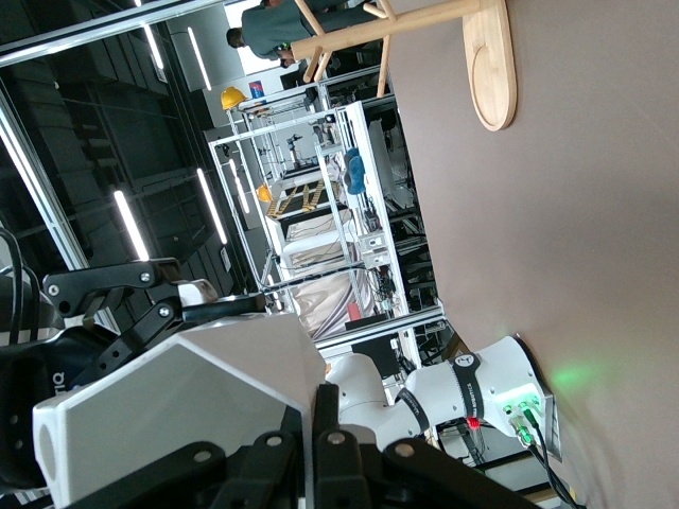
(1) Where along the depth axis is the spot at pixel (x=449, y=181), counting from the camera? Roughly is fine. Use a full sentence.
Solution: Measured from the camera, the spot at pixel (x=449, y=181) is 106 cm away.
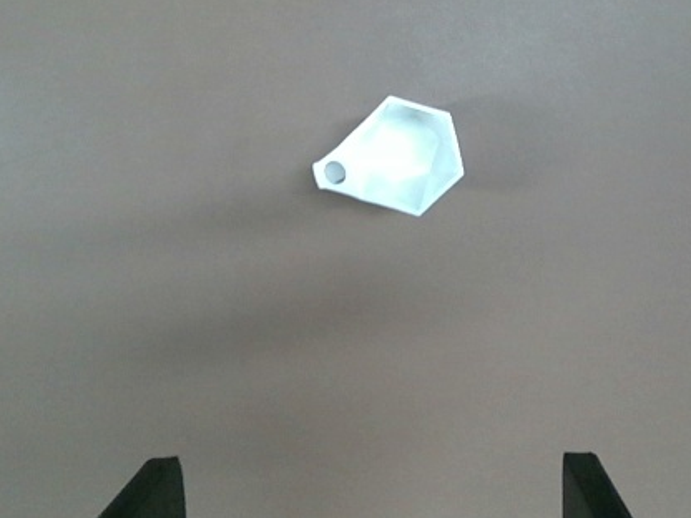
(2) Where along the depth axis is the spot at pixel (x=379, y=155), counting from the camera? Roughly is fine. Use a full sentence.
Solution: Measured from the camera, the spot at pixel (x=379, y=155) is 51 cm away.
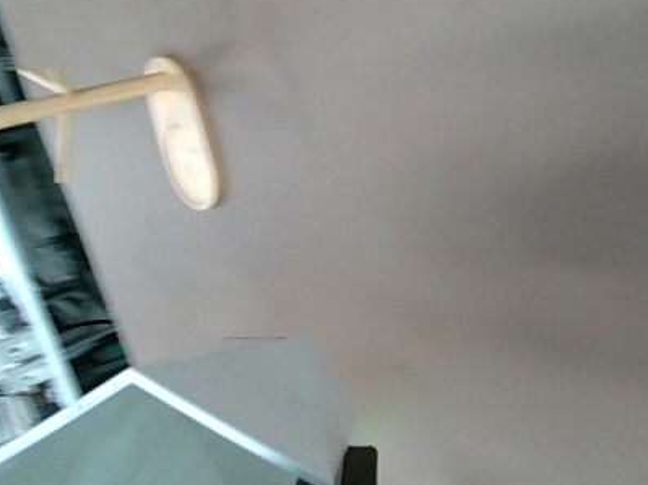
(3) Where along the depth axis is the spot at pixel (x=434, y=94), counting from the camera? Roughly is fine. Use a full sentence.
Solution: Measured from the camera, the spot at pixel (x=434, y=94) is 52 cm away.
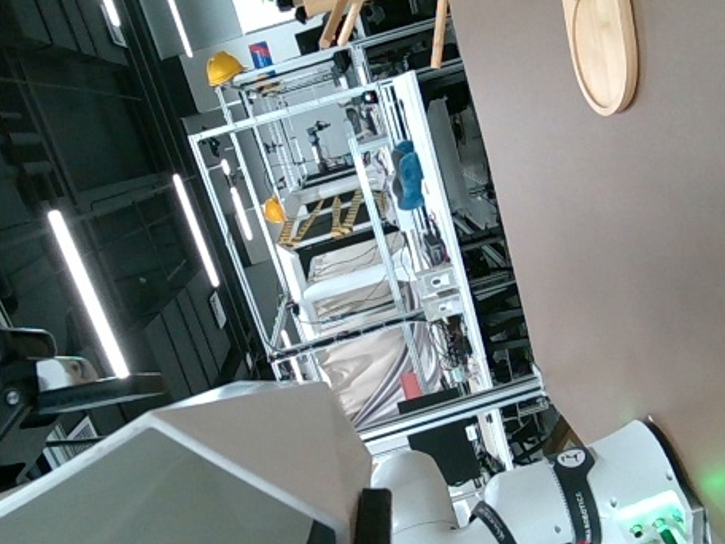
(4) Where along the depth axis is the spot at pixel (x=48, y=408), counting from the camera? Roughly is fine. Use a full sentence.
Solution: Measured from the camera, the spot at pixel (x=48, y=408) is 26 cm away.
